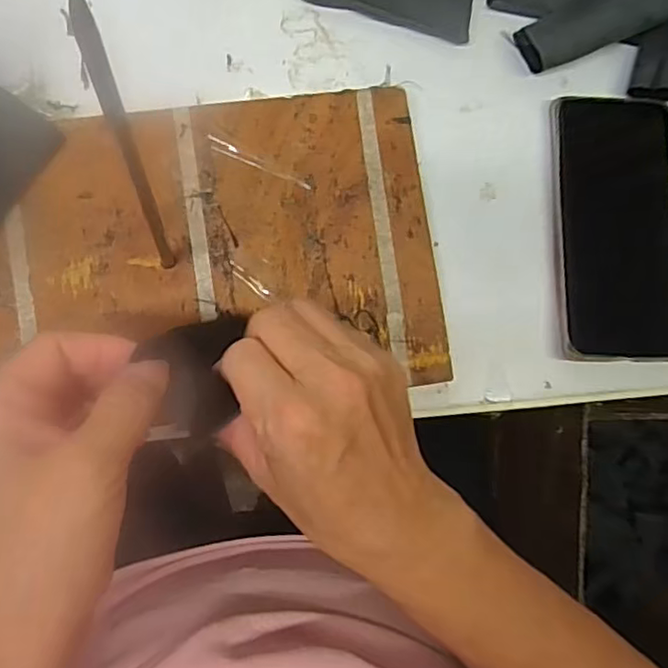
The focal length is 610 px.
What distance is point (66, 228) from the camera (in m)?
0.317

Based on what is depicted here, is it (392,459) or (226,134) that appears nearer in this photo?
(392,459)

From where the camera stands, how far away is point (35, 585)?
18.4 centimetres

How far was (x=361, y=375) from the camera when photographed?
23.2 centimetres

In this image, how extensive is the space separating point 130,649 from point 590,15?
44.1cm

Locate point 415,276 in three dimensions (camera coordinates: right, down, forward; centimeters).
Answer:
(4.4, -3.4, 36.0)

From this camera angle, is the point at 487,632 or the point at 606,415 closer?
the point at 487,632

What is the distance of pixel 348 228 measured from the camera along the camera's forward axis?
1.158ft

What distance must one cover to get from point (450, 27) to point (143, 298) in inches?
9.83

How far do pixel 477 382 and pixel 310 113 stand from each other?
18.7 cm

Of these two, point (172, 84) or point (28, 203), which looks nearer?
point (28, 203)

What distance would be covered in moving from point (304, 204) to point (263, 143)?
43 millimetres

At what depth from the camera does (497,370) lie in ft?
1.249

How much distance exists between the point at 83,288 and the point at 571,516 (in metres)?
0.579

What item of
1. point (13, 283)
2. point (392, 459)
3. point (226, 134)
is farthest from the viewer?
point (226, 134)

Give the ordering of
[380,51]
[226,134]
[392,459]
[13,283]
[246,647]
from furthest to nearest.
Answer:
[380,51] > [226,134] > [13,283] > [246,647] > [392,459]

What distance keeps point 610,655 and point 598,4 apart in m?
0.352

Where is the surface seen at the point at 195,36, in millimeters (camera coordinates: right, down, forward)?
(-85, -182, 352)

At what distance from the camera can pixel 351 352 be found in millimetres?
240

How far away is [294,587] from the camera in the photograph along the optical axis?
330 mm

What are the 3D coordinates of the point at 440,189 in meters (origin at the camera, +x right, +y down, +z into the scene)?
(0.063, -0.090, 0.381)

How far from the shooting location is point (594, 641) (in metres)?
0.281

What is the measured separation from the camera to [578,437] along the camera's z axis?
69.5 centimetres
